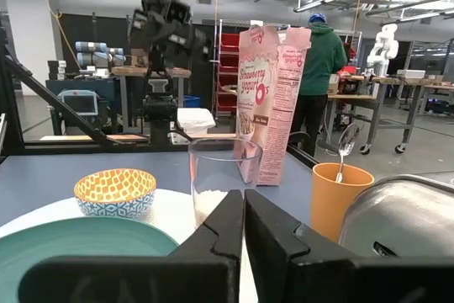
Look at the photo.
Prompt: In the left-right direction, how far is the spoon at <347, 142> from the fingers? Reply in plain English.
Response: That's 18.1 centimeters right.

Prompt: Along the approach axis only, how far from the fingertips to the spoon at <347, 142>? Reply in plain English.
Response: That'd be 28.1 centimeters.

